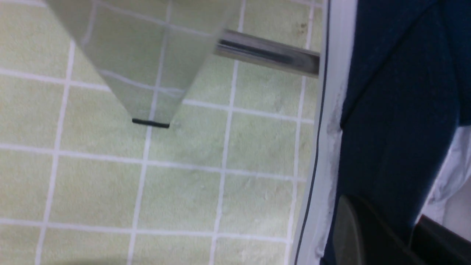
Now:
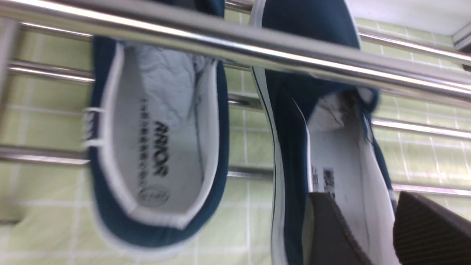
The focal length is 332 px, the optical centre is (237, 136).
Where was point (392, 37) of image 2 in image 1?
out of view
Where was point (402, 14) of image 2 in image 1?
out of view
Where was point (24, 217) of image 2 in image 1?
[171, 116]
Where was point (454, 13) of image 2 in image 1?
out of view
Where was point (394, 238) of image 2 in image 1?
on the gripper
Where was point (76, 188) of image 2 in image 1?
[229, 88]
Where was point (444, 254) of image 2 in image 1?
on the gripper
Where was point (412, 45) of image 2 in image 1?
out of view
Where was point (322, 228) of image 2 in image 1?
on the gripper
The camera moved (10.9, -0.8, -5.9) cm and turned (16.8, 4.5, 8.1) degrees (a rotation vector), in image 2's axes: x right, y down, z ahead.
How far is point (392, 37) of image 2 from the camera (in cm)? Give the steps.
In image 1: out of view, so can't triangulate
Depth by eye ≈ 42.7 cm
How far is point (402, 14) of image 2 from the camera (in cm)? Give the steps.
In image 1: out of view, so can't triangulate
Depth by eye ≈ 44.2 cm
